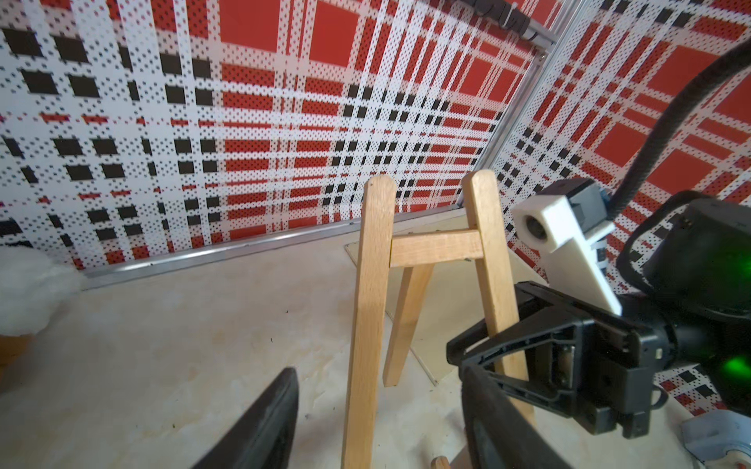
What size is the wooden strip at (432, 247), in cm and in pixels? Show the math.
Real size ~ 5.9 cm
Opposite edges: (391, 252), (481, 243)
Size in the image = sqrt((481 - 391)**2 + (252 - 243)**2) = 90 px
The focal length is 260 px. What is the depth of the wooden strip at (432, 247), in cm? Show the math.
Depth = focal length * real size / size in the image = 260 * 5.9 / 90 = 17.0 cm
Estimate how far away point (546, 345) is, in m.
0.177
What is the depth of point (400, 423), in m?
0.358
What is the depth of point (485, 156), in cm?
81.7
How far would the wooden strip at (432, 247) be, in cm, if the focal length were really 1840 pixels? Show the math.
Depth = focal length * real size / size in the image = 1840 * 5.9 / 90 = 120.6 cm
